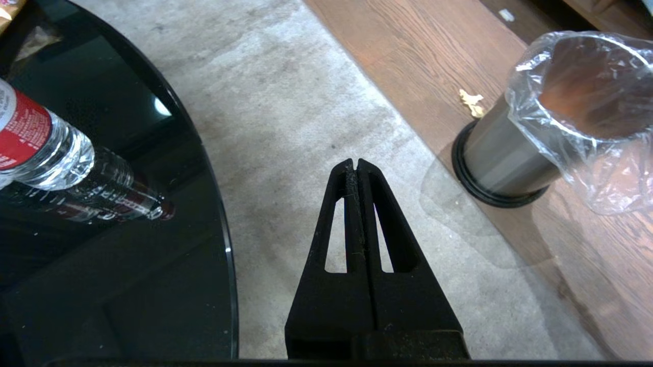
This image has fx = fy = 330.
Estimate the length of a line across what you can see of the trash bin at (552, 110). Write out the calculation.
True size ≈ 27.1 cm
Opposite edges: (552, 33), (552, 181)
Apparent size = 181 − 33 = 148 px
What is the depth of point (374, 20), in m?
0.94
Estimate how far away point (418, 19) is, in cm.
94.5
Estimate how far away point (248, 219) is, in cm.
75.7
